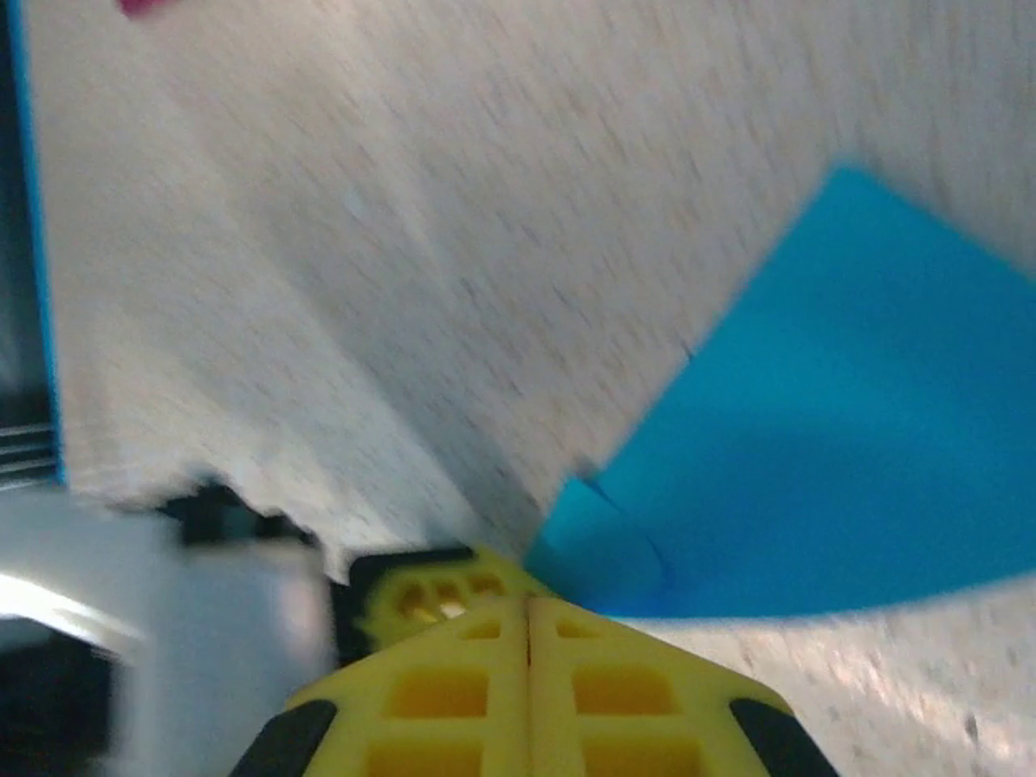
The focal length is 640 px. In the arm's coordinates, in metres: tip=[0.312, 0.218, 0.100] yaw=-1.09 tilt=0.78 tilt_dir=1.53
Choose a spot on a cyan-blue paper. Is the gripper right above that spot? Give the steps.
Cyan-blue paper: pixel (836, 460)
Where the gripper would land: (752, 505)
Error right in the picture ≈ 0.019 m
Error up in the picture ≈ 0.014 m
Picture right, in the arm's axes = (cos(yaw), sin(yaw)) = (cos(-1.09), sin(-1.09)) = (0.462, -0.887)
Picture up, in the arm's axes = (-sin(yaw), cos(yaw)) = (0.887, 0.462)
Move = error right × picture right + error up × picture up = 0.019 × (0.462, -0.887) + 0.014 × (0.887, 0.462) = (0.021, -0.010) m
Target = tip + move = (0.312, 0.218) + (0.021, -0.010) = (0.333, 0.208) m
Length of the move = √(0.021² + (-0.010)²) = 0.023 m
Lined up (within 0.02 m)? 0.023 ≥ 0.02, so no
